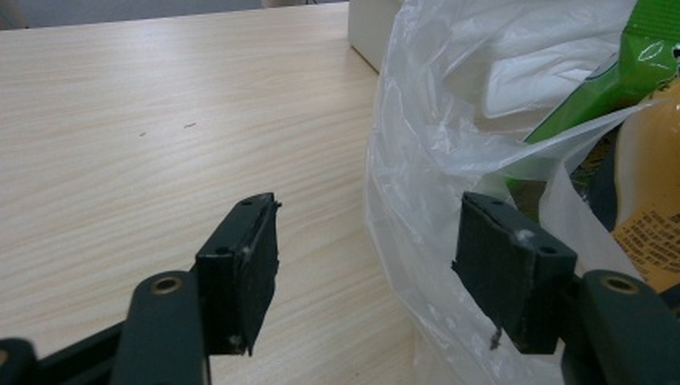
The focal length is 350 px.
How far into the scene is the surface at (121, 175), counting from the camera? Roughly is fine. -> 22 cm
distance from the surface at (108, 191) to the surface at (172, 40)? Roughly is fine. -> 21 cm
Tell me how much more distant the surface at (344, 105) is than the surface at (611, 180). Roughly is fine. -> 19 cm
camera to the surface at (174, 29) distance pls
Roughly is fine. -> 37 cm
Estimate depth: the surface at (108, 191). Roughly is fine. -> 21 cm
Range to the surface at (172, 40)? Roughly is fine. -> 35 cm
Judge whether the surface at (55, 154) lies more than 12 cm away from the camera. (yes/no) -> yes
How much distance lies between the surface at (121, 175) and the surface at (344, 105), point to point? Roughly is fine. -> 18 cm
